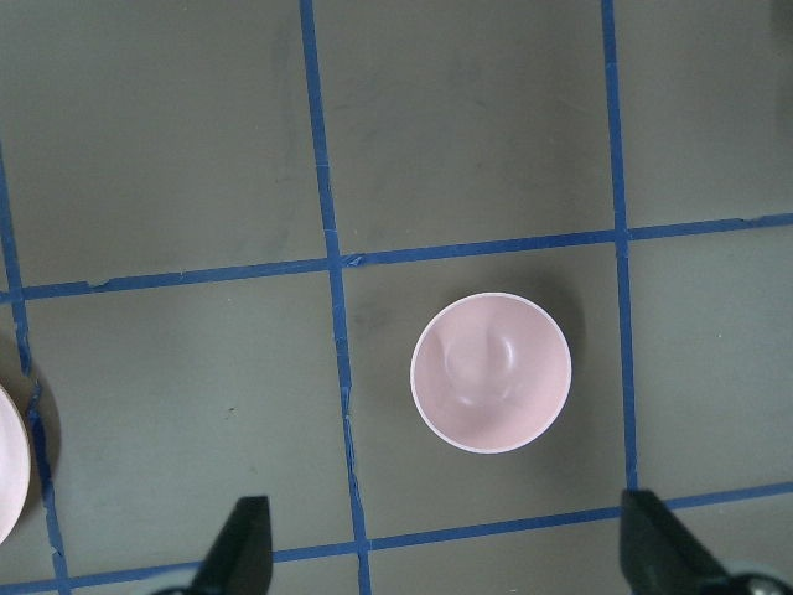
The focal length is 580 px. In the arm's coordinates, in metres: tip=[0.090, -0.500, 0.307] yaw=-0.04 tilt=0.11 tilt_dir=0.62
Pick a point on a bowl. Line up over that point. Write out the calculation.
Bowl: pixel (491, 366)
Where the gripper would land: (384, 357)
Error right in the image ≈ 0.086 m
Error up in the image ≈ -0.010 m
Image right, in the arm's axes = (cos(yaw), sin(yaw)) = (cos(-0.04), sin(-0.04)) = (0.999, -0.040)
Image up, in the arm's axes = (-sin(yaw), cos(yaw)) = (0.040, 0.999)
Move = error right × image right + error up × image up = 0.086 × (0.999, -0.040) + (-0.010) × (0.040, 0.999) = (0.086, -0.013) m
New position = tip + move = (0.090, -0.500) + (0.086, -0.013) = (0.176, -0.513) m
Distance to move = √(0.086² + (-0.013)²) = 0.087 m
Lined up already (within 0.02 m)? 0.087 ≥ 0.02, so no
